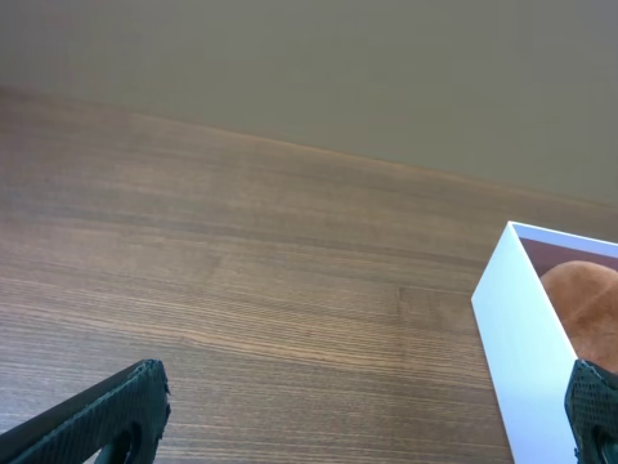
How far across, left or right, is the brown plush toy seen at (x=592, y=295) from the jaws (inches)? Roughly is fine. 7 inches right
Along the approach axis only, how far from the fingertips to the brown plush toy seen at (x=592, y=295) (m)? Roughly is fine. 0.19 meters
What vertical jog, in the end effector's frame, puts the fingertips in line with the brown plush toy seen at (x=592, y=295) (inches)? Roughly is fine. 4 inches down
